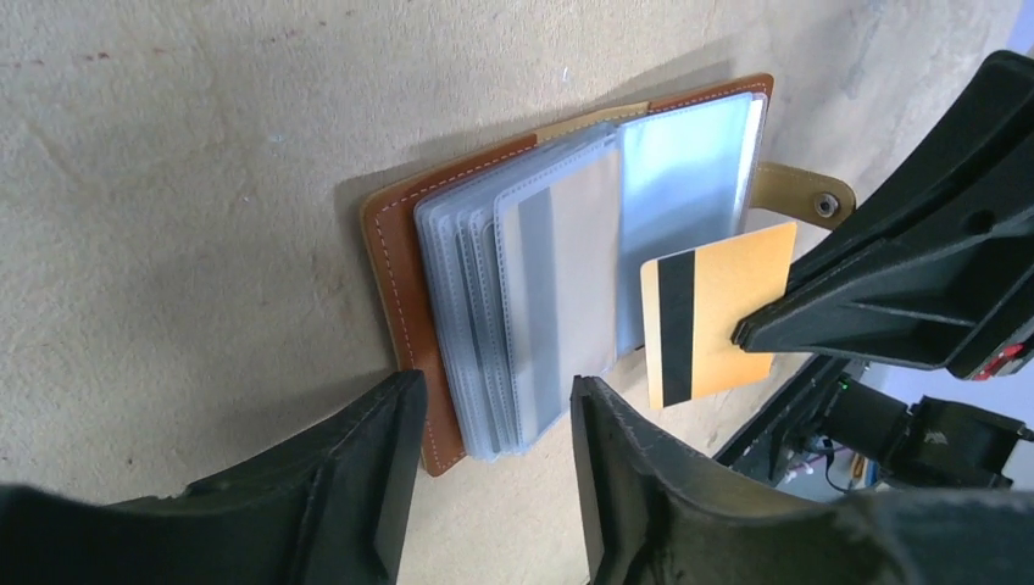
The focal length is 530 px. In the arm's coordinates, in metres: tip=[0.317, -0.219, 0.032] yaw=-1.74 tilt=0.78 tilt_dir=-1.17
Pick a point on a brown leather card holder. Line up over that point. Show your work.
Brown leather card holder: pixel (393, 274)
Going straight down, the gripper lands at: (480, 370)
Gap right in the picture: about -0.020 m
Gap up in the picture: about 0.033 m
Picture right, in the arm's axes = (cos(yaw), sin(yaw)) = (cos(-1.74), sin(-1.74)) = (-0.168, -0.986)
Picture up, in the arm's axes = (-sin(yaw), cos(yaw)) = (0.986, -0.168)
Move = gap right * picture right + gap up * picture up = -0.020 * (-0.168, -0.986) + 0.033 * (0.986, -0.168) = (0.036, 0.014) m
Goal = tip + move = (0.317, -0.219) + (0.036, 0.014) = (0.353, -0.205) m
Distance to move = sqrt(0.036^2 + 0.014^2) = 0.039 m
Lined up before moving (within 0.02 m)? 0.039 >= 0.02, so no
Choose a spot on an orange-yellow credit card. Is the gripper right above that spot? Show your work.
Orange-yellow credit card: pixel (720, 305)
Going straight down, the gripper lands at: (480, 370)
Gap right in the picture: about 0.092 m
Gap up in the picture: about 0.001 m
Picture right, in the arm's axes = (cos(yaw), sin(yaw)) = (cos(-1.74), sin(-1.74)) = (-0.168, -0.986)
Picture up, in the arm's axes = (-sin(yaw), cos(yaw)) = (0.986, -0.168)
Move = gap right * picture right + gap up * picture up = 0.092 * (-0.168, -0.986) + 0.001 * (0.986, -0.168) = (-0.014, -0.091) m
Goal = tip + move = (0.317, -0.219) + (-0.014, -0.091) = (0.303, -0.310) m
Distance to move = sqrt((-0.014)^2 + (-0.091)^2) = 0.092 m
Lined up (within 0.02 m)? 0.092 >= 0.02, so no
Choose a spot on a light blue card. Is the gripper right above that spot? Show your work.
Light blue card: pixel (685, 156)
Going straight down, the gripper lands at: (480, 370)
Gap right in the picture: about 0.089 m
Gap up in the picture: about 0.052 m
Picture right, in the arm's axes = (cos(yaw), sin(yaw)) = (cos(-1.74), sin(-1.74)) = (-0.168, -0.986)
Picture up, in the arm's axes = (-sin(yaw), cos(yaw)) = (0.986, -0.168)
Move = gap right * picture right + gap up * picture up = 0.089 * (-0.168, -0.986) + 0.052 * (0.986, -0.168) = (0.036, -0.096) m
Goal = tip + move = (0.317, -0.219) + (0.036, -0.096) = (0.353, -0.315) m
Distance to move = sqrt(0.036^2 + (-0.096)^2) = 0.103 m
Lined up (within 0.02 m)? 0.103 >= 0.02, so no
